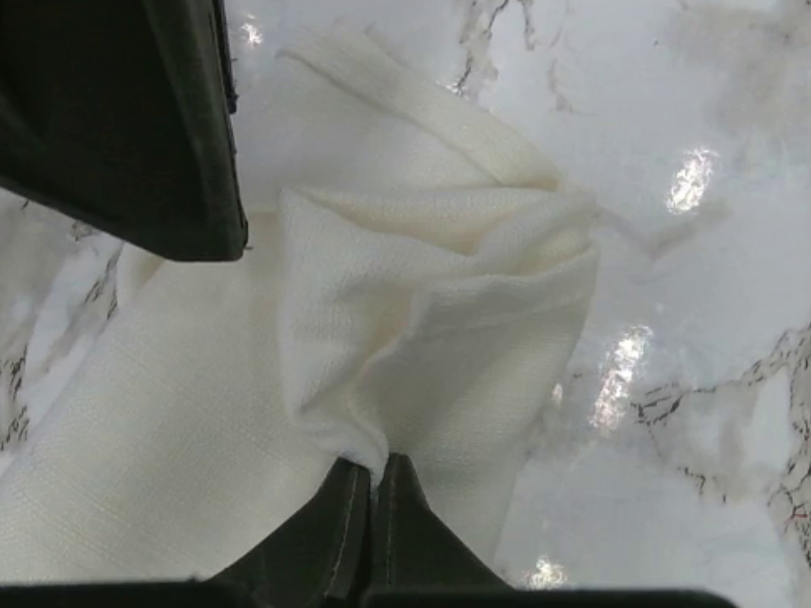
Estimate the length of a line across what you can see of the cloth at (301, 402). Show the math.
Physical size ≈ 11.0 cm
Edge pixels: (119, 292), (501, 524)
Apparent size = √((501 - 119)² + (524 - 292)²) = 447 px
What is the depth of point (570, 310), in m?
0.149
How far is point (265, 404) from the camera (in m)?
0.148
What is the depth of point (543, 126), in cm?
16.8
